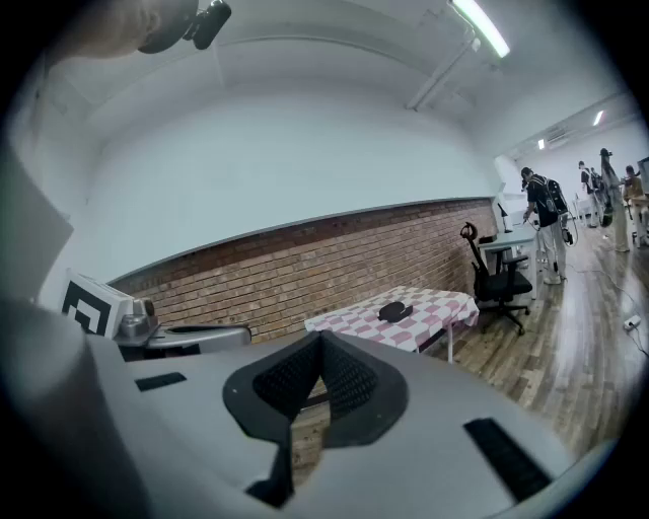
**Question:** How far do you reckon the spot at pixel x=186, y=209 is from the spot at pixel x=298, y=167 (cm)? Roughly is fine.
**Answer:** approx. 81 centimetres

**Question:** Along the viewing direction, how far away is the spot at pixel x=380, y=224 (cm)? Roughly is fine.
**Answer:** approx. 125 centimetres

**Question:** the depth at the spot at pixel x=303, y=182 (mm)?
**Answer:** approx. 977 millimetres

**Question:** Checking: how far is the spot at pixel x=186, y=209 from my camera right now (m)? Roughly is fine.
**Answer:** approx. 0.78 metres

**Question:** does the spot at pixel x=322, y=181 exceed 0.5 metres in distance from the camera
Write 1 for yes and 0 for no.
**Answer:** 1

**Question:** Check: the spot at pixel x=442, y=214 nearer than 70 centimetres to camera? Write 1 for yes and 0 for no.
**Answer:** 0

